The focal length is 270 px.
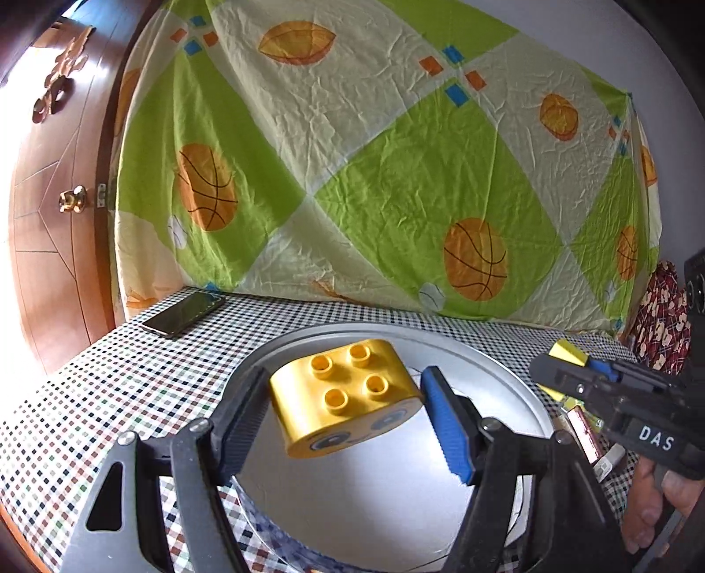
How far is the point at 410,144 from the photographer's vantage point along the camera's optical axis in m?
0.384

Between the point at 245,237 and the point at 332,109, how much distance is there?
0.890 feet

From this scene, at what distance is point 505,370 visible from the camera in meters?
0.235

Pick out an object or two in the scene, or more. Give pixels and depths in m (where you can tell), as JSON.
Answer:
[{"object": "dark phone", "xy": [183, 313], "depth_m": 0.384}, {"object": "round metal tray", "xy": [507, 374], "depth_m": 0.231}, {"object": "checkered tablecloth", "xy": [109, 388]}, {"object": "yellow toy building block", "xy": [348, 396], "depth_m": 0.090}]

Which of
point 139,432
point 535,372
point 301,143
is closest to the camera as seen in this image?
point 535,372

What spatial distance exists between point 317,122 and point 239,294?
35.3 centimetres

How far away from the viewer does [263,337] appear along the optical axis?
37.2cm

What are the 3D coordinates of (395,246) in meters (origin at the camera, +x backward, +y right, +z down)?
(-0.462, 0.089, -0.096)

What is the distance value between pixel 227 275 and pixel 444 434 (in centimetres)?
46.4

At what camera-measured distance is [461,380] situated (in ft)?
0.939

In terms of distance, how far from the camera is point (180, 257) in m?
0.462

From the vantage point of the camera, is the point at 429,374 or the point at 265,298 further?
the point at 265,298

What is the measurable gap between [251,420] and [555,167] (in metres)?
0.648

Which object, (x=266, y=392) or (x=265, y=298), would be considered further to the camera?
(x=265, y=298)

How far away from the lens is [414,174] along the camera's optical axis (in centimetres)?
40.5

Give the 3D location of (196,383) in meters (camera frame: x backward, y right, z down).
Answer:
(-0.255, -0.162, 0.090)

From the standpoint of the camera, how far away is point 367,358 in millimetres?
101

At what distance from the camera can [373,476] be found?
0.182 m
